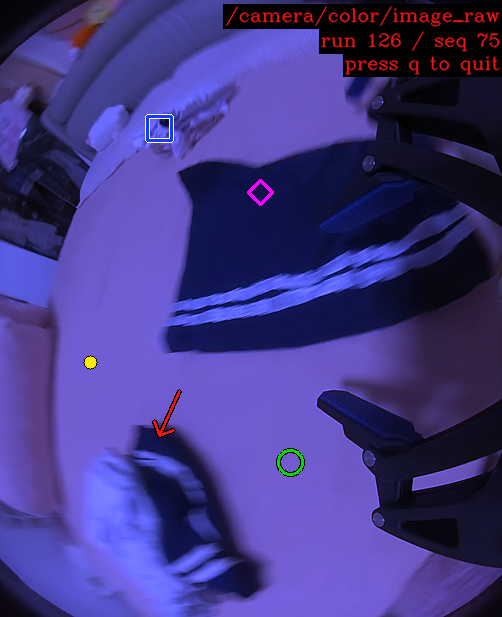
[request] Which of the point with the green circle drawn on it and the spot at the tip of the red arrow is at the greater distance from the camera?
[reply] The spot at the tip of the red arrow
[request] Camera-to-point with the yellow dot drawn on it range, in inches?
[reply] 13.6 inches
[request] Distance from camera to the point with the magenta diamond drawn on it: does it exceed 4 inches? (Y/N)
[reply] Y
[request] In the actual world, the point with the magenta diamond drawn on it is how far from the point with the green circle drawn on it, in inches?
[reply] 8.8 inches
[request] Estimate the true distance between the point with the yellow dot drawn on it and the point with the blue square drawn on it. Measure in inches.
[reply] 17.4 inches
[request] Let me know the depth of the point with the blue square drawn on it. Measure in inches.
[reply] 11.9 inches
